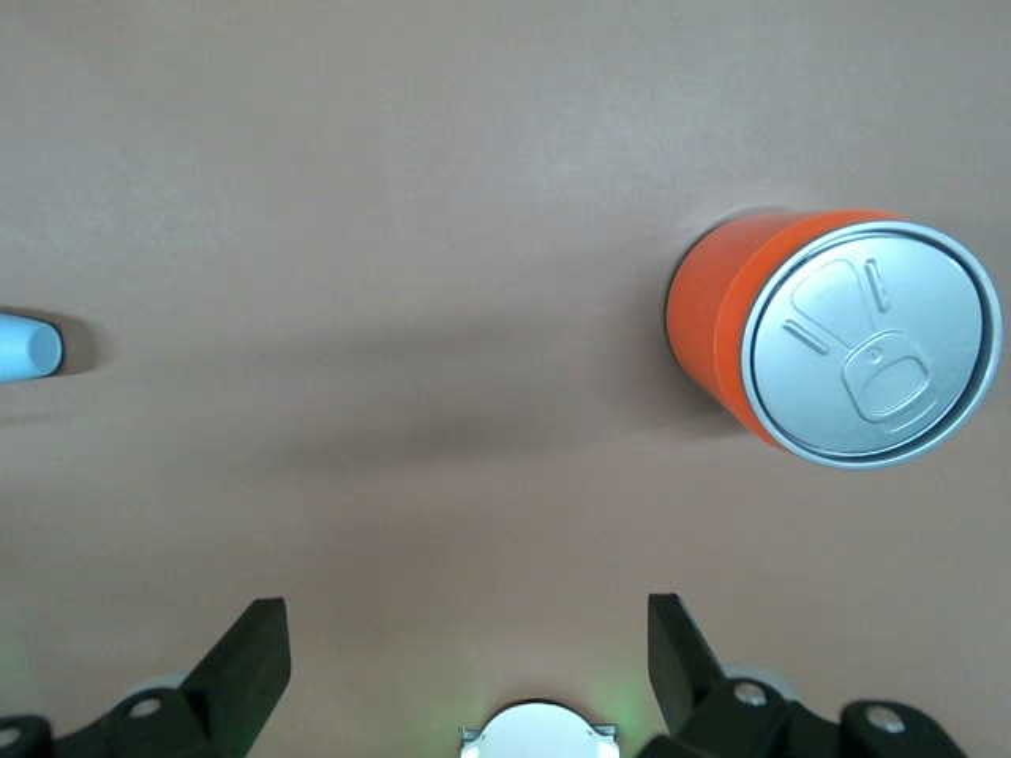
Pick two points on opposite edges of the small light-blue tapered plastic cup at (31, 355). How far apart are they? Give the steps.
Real span ≈ 5.8 cm
Opposite edges: (31, 319), (31, 378)
Span in pixels = 378 − 319 = 59 px
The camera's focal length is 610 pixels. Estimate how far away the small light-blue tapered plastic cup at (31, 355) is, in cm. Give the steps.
Distance from the camera = focal length × real span ÷ span in pixels = 610 × 5.8 ÷ 59 = 60.0 cm
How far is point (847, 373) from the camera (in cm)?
39.4
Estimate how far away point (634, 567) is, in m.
0.665
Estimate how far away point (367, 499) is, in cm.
66.2
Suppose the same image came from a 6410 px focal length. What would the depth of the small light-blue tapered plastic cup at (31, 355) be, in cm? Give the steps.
Distance from the camera = focal length × real span ÷ span in pixels = 6410 × 5.8 ÷ 59 = 630.1 cm
